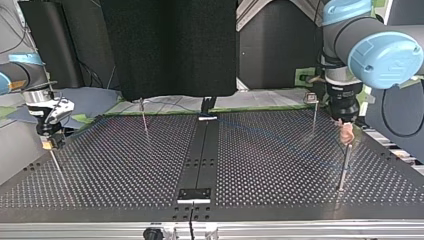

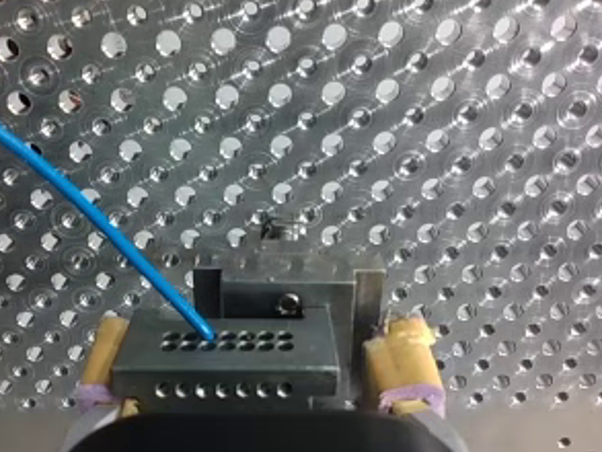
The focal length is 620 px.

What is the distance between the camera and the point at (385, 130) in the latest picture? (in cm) About 24.6 cm.
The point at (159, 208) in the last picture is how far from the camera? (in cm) About 25.7 cm.
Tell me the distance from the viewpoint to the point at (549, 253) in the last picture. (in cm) About 27.3 cm.
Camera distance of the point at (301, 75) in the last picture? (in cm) About 23.7 cm.
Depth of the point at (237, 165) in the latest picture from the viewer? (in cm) About 25.1 cm.
